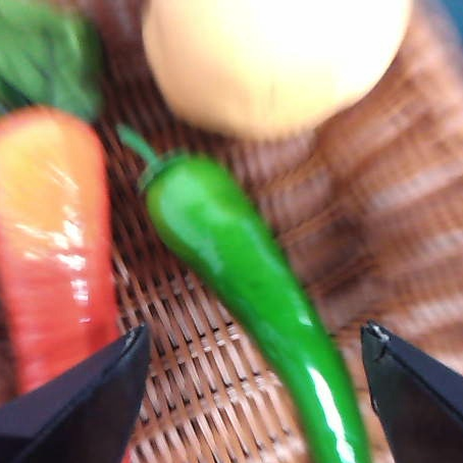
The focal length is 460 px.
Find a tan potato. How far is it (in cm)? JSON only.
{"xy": [274, 55], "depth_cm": 14.0}
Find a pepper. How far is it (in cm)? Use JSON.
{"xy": [247, 291], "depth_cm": 15.8}
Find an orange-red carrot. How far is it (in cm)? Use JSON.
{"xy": [44, 240], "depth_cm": 15.3}
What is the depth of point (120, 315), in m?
0.186
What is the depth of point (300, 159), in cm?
19.5
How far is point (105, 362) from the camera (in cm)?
10.5
